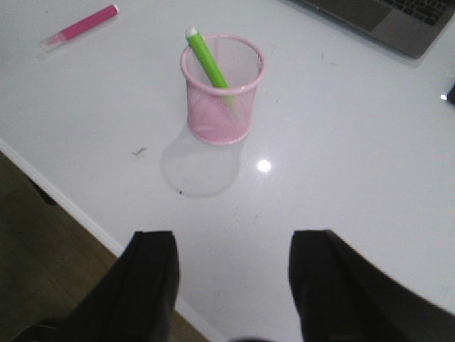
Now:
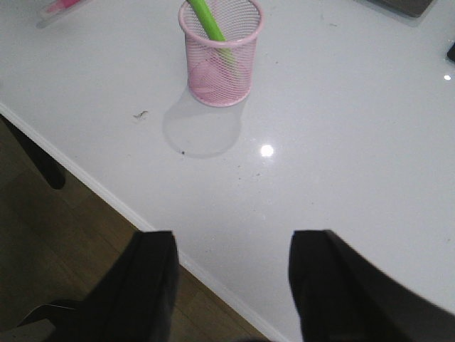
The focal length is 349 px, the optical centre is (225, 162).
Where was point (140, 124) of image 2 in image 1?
[138, 161]
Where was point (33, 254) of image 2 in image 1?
[25, 271]
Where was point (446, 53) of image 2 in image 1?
[447, 95]
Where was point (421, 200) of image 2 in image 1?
[418, 250]
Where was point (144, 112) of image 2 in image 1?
[143, 149]
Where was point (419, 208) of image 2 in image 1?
[417, 258]
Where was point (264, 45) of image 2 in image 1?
[264, 82]
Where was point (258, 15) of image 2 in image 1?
[259, 61]
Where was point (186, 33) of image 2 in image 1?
[188, 80]
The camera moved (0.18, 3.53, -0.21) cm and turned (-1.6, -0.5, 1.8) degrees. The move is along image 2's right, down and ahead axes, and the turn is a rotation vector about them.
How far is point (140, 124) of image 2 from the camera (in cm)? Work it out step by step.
In image 1: (138, 161)
Lens distortion: small
With the camera's turn undone = (138, 161) rotated by (1.6, 0.5, -1.8) degrees = (141, 154)
Parallax in y = 154 - 124 = 30 px
Pixels from centre = 154 - 162 = -8 px
Depth = (focal length * move down - pixels from centre * move ahead) / parallax = (349 * 3.53 - (-8) * (-0.21)) / 30 = (1231.97 - 1.68) / 30 = 1230.29 / 30 = 41.0 cm
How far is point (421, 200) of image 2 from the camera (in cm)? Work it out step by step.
In image 1: (418, 250)
Lens distortion: small
With the camera's turn undone = (418, 250) rotated by (1.6, 0.5, -1.8) degrees = (423, 234)
Parallax in y = 234 - 200 = 34 px
Pixels from centre = 234 - 162 = 72 px
Depth = (focal length * move down - pixels from centre * move ahead) / parallax = (349 * 3.53 - 72 * (-0.21)) / 34 = (1231.97 - (-15.12)) / 34 = 1247.09 / 34 = 36.7 cm
